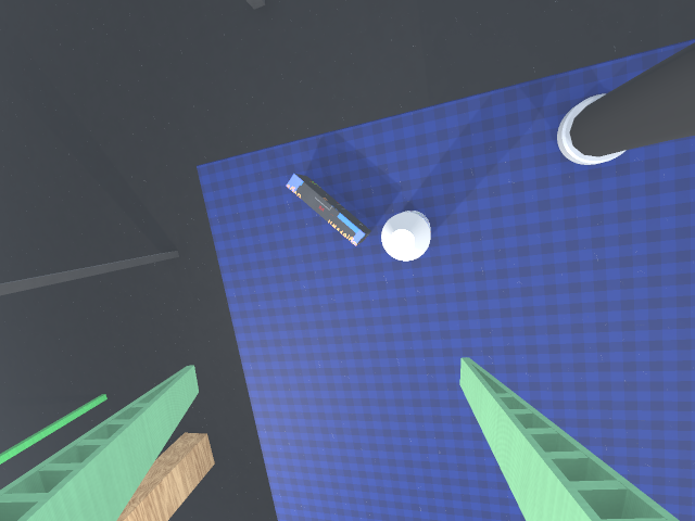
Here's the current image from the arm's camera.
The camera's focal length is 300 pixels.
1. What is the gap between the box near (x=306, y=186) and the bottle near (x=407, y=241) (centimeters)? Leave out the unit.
3.6
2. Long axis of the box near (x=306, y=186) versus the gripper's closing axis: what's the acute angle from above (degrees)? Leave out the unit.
41
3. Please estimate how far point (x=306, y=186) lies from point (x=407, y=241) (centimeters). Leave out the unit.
22.2
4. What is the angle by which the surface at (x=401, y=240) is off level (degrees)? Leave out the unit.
0
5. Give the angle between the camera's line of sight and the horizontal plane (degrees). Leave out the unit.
72
